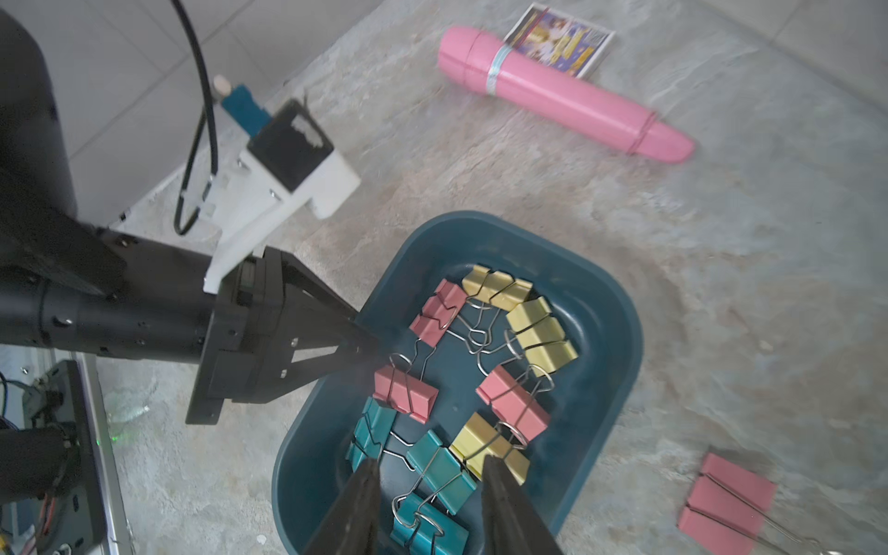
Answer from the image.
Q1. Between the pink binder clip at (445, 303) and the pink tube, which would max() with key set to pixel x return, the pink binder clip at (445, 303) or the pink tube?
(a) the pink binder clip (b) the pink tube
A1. (b)

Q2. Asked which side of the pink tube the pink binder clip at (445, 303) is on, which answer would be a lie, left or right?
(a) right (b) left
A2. (a)

